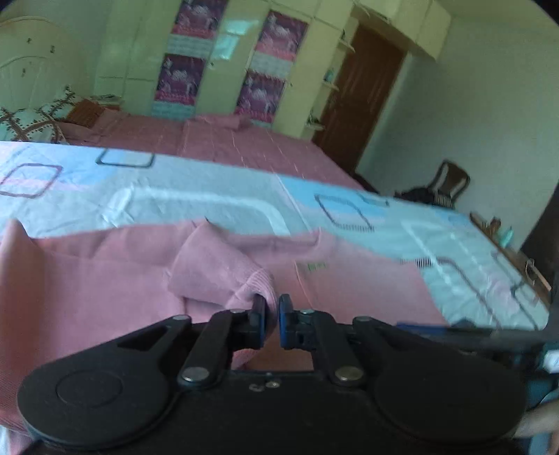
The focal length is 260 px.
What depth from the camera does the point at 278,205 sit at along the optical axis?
424 millimetres

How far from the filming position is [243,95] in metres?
2.11

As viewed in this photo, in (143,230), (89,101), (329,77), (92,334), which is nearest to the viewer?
(92,334)

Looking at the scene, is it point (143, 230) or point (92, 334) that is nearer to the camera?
point (92, 334)

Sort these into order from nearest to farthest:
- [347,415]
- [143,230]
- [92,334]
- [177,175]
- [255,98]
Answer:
[347,415] < [92,334] < [143,230] < [177,175] < [255,98]

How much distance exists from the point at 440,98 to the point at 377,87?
88.4 centimetres

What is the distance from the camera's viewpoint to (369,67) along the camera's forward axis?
8.554 ft

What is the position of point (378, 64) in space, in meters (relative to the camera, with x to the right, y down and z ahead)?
(1.345, -2.211, 2.597)

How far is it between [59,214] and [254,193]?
11.87 inches

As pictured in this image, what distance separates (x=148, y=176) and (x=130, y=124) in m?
1.37

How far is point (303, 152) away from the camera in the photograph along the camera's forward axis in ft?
5.42

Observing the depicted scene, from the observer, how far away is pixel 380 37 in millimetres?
2344

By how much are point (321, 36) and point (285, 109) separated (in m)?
0.84

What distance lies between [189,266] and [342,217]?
0.34 metres

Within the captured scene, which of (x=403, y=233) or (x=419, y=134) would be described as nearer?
(x=403, y=233)

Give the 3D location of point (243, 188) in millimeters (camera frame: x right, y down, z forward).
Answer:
(-50, -82, 430)

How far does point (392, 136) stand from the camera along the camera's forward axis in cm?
302.6

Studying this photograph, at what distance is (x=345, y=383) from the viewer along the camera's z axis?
0.06 meters

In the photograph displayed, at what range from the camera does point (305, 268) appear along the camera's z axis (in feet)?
0.98

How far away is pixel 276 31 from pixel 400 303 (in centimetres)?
241.5

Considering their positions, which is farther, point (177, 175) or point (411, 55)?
point (411, 55)

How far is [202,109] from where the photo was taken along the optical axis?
2.08 metres

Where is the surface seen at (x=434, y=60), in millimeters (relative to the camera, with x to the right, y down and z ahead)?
(2022, -2212, 2211)
